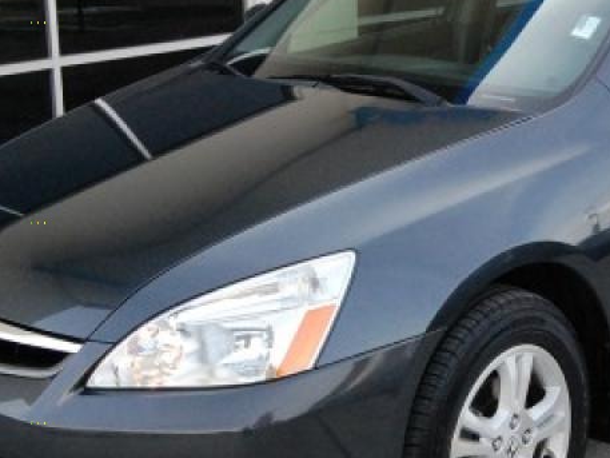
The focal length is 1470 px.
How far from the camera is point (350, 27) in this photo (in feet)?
14.6

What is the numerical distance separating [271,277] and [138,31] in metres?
5.76

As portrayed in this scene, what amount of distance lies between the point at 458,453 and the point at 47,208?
115cm

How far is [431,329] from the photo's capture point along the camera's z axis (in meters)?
3.14

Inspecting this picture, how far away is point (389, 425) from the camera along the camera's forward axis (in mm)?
3089

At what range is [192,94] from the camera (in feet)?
14.0

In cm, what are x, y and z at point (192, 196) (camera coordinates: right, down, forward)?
(-26, -7, 345)

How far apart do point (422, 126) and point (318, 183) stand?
0.40 metres

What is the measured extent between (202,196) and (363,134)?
462 millimetres

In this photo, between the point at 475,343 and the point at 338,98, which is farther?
the point at 338,98

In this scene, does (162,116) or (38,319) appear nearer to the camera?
(38,319)

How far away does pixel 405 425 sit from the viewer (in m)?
3.13

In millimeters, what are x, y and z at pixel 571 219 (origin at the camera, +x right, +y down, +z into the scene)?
(642, -23, 3497)

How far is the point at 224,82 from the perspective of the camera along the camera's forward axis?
14.2ft

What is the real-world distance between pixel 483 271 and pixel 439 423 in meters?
0.36

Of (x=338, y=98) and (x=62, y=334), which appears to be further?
(x=338, y=98)

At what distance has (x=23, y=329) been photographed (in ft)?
10.5

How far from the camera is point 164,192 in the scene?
11.5ft

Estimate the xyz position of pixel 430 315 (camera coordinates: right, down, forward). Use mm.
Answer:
(270, 187, 3151)

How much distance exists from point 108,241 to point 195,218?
20 centimetres

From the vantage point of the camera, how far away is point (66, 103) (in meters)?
8.26
